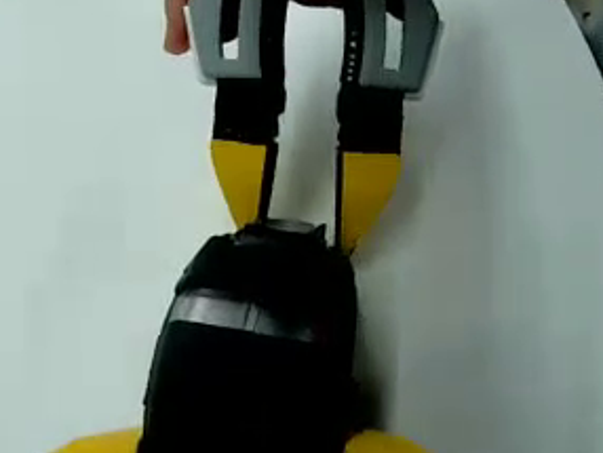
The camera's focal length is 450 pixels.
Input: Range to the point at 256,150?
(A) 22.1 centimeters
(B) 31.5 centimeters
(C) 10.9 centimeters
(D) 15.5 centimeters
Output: (D)
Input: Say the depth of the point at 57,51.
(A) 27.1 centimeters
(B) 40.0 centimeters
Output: (A)
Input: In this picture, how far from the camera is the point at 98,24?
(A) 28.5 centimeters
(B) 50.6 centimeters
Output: (A)
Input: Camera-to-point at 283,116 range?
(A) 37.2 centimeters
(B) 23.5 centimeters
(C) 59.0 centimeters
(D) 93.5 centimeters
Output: (B)
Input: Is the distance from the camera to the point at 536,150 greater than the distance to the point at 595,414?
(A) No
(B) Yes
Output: (B)
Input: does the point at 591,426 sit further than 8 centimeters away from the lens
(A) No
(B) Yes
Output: (B)
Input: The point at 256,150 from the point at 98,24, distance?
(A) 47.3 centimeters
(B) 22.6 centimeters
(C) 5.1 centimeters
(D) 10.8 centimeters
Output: (B)
